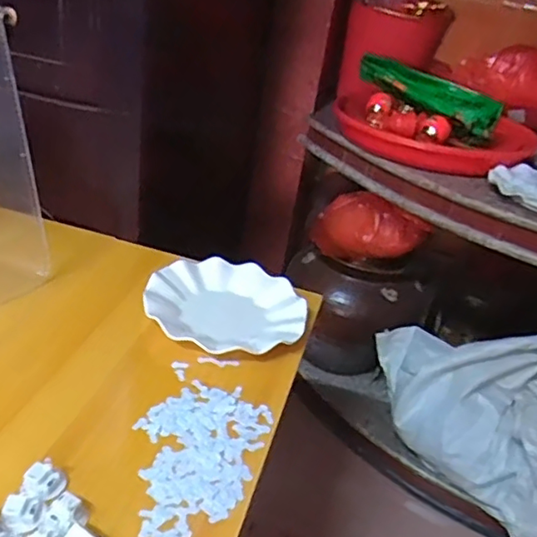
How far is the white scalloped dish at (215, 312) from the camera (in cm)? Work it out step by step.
Edges: (143, 306), (308, 306)
True size ~ 19.3 cm
Size in the image = 308 - 143 = 165 px
Focal length ~ 580 px
Depth = focal length * true size / size in the image = 580 * 19.3 / 165 = 67.8 cm
